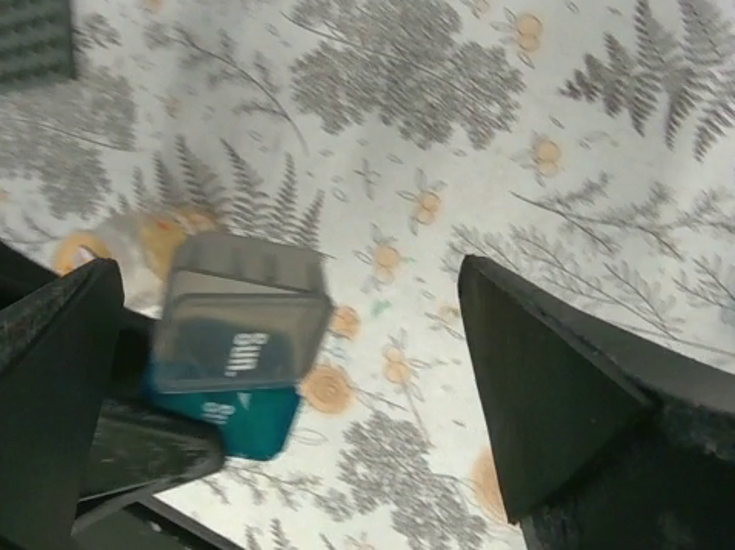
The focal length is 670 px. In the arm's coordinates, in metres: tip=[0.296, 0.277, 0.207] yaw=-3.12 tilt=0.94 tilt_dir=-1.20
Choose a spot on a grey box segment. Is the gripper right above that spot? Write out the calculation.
Grey box segment: at (239, 311)
Where the gripper would land: (301, 269)
Gap right in the image ≈ -0.011 m
Gap up in the image ≈ -0.010 m
Image right, in the arm's axes = (cos(yaw), sin(yaw)) = (cos(-3.12), sin(-3.12)) = (-1.000, -0.022)
Image up, in the arm's axes = (-sin(yaw), cos(yaw)) = (0.022, -1.000)
Move = gap right × image right + gap up × image up = -0.011 × (-1.000, -0.022) + (-0.010) × (0.022, -1.000) = (0.011, 0.010) m
New position = tip + move = (0.296, 0.277) + (0.011, 0.010) = (0.307, 0.287) m
Distance to move = √(0.011² + 0.010²) = 0.015 m
Lined up (within 0.02 m)? 0.015 < 0.02, so yes
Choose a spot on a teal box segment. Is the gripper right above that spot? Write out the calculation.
Teal box segment: at (226, 417)
Where the gripper would land: (301, 269)
Gap right in the image ≈ -0.022 m
Gap up in the image ≈ -0.039 m
Image right, in the arm's axes = (cos(yaw), sin(yaw)) = (cos(-3.12), sin(-3.12)) = (-1.000, -0.022)
Image up, in the arm's axes = (-sin(yaw), cos(yaw)) = (0.022, -1.000)
Move = gap right × image right + gap up × image up = -0.022 × (-1.000, -0.022) + (-0.039) × (0.022, -1.000) = (0.021, 0.039) m
New position = tip + move = (0.296, 0.277) + (0.021, 0.039) = (0.317, 0.316) m
Distance to move = √(0.021² + 0.039²) = 0.044 m
Lined up (within 0.02 m)? 0.044 ≥ 0.02, so no
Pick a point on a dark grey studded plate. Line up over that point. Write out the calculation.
Dark grey studded plate: at (0, 6)
Where the gripper would land: (301, 269)
Gap right in the image ≈ -0.306 m
Gap up in the image ≈ 0.142 m
Image right, in the arm's axes = (cos(yaw), sin(yaw)) = (cos(-3.12), sin(-3.12)) = (-1.000, -0.022)
Image up, in the arm's axes = (-sin(yaw), cos(yaw)) = (0.022, -1.000)
Move = gap right × image right + gap up × image up = -0.306 × (-1.000, -0.022) + 0.142 × (0.022, -1.000) = (0.309, -0.135) m
New position = tip + move = (0.296, 0.277) + (0.309, -0.135) = (0.605, 0.142) m
Distance to move = √(0.309² + (-0.135)²) = 0.337 m
Lined up before moving (within 0.02 m)? 0.337 ≥ 0.02, so no
